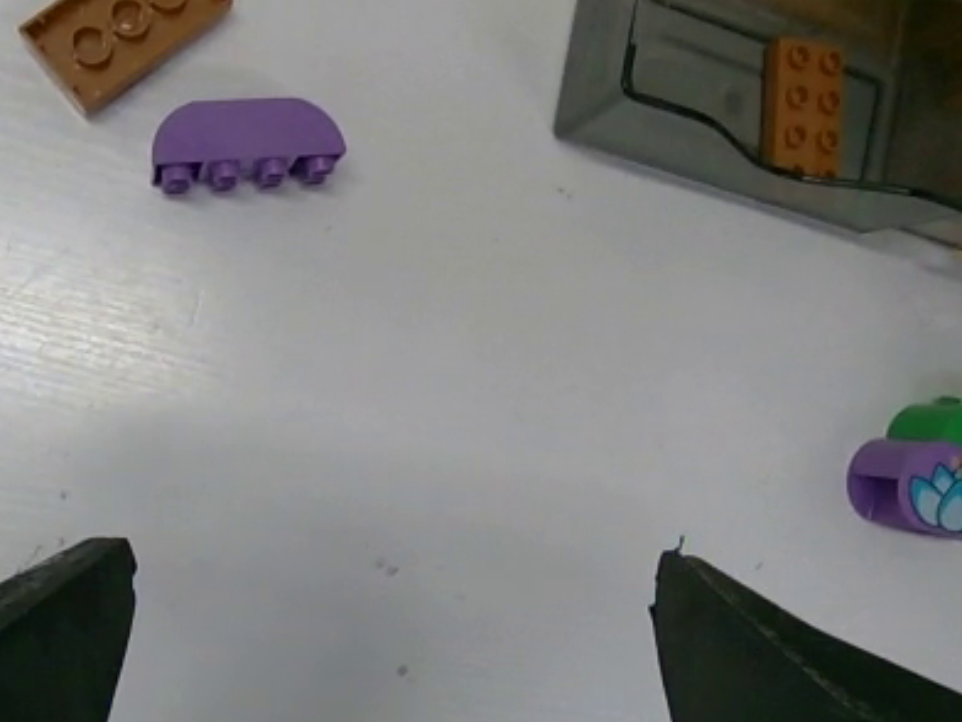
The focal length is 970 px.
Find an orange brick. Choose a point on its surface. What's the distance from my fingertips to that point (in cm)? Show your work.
Where the fingertips would meet: pixel (387, 569), depth ≈ 14.9 cm
Orange brick: pixel (808, 104), depth ≈ 39.1 cm
Ahead = object depth - fingertip depth = 39.1 - 14.9 = 24.2 cm
Right of the fingertips ≈ 16.2 cm
Down from the fingertips ≈ -16.2 cm
Total distance = √(ahead² + right² + down²) = √(24.2² + 16.2² + (-16.2)²) = 33.3 cm
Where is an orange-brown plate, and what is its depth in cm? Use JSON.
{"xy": [126, 15], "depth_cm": 31.9}
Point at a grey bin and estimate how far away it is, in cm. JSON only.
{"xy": [722, 62], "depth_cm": 39.3}
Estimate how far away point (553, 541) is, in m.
0.38
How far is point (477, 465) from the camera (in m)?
0.37
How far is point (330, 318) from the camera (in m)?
0.35
